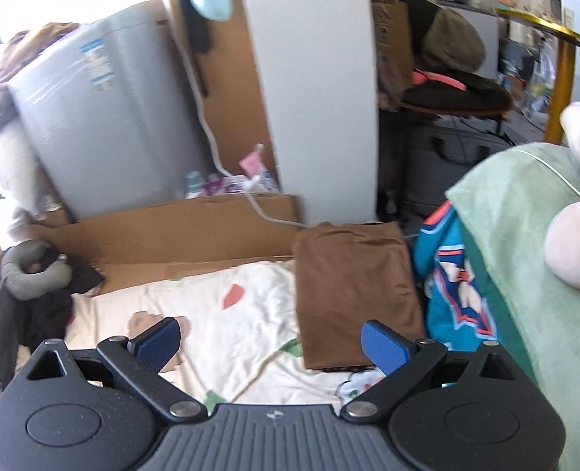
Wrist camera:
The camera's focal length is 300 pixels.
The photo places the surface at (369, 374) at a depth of 0.57 meters.
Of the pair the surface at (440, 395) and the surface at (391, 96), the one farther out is the surface at (391, 96).
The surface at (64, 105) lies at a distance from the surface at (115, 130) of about 0.19 meters.
